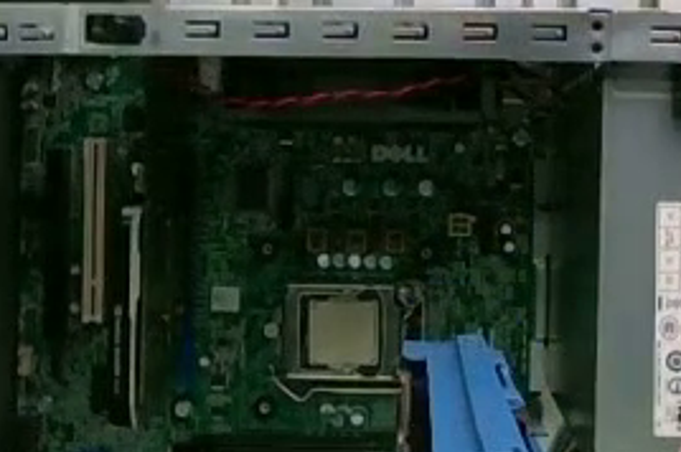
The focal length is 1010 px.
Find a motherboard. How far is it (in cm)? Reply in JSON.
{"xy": [237, 260], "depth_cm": 47.4}
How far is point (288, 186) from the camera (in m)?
0.473
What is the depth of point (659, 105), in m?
0.330
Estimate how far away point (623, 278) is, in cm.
33.1
